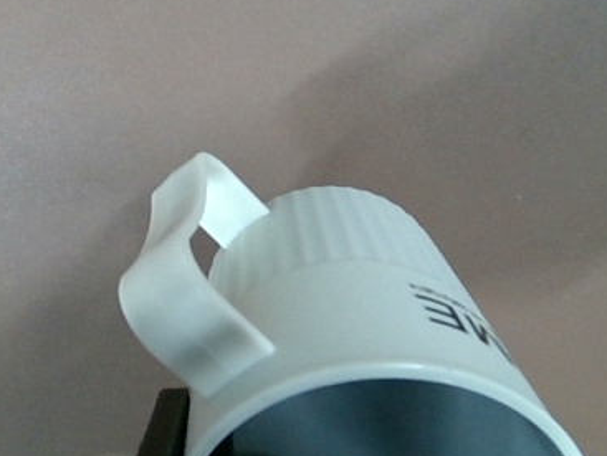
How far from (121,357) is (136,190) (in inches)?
3.11

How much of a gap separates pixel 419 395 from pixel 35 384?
18.1 centimetres

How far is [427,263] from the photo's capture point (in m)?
0.17

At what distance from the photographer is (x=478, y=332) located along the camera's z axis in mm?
144

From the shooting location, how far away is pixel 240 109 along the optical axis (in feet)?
0.82

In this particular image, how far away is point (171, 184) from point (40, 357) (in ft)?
0.47

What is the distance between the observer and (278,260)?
6.51 inches

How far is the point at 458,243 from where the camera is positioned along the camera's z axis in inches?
10.62

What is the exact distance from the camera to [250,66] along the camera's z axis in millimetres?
243

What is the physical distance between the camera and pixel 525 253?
272 mm

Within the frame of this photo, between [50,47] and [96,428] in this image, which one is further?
[96,428]

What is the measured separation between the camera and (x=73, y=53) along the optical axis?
23.8cm

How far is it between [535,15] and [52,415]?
0.27 meters

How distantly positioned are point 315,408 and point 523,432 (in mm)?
73

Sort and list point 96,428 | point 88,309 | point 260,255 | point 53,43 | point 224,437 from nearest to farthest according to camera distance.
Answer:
point 224,437
point 260,255
point 53,43
point 88,309
point 96,428

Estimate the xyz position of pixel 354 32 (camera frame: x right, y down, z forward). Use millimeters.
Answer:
(19, -74, 240)

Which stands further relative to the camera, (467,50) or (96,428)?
(96,428)

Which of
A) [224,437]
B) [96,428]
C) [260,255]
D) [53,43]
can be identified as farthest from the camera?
[96,428]

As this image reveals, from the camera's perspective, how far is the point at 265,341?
0.434 ft

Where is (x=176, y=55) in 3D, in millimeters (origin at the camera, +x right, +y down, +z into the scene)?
(-49, -67, 240)

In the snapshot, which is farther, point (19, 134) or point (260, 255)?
point (19, 134)

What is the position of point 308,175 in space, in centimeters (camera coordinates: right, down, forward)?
(0.2, -2.1, 25.8)
